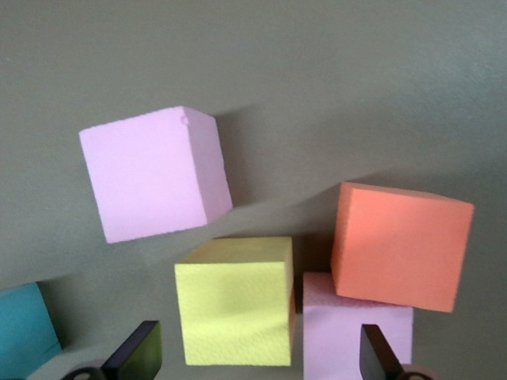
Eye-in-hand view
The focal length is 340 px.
**Question:** If each half of the frame held a separate inventory, which half's inventory, left or right, would be missing the pink block at column 154, row 163?
**Answer:** right

**Question:** Seen from in front of a backlit sign showing this photo, does the pink block at column 154, row 163 appear to the left or right of the orange block at column 400, row 239?
**Answer:** left

**Question:** A cursor meant for the yellow foam cube at column 233, row 281 was placed on the orange block at column 400, row 239 by mistake. Which direction, as seen in this photo, corrects it: right or left?
**Answer:** left

**Question:** To push the yellow foam cube at column 233, row 281 toward the blue block at column 30, row 342, which side of the yellow foam cube at column 233, row 281 does my hand go on, right or left, from the camera's view?
**Answer:** right

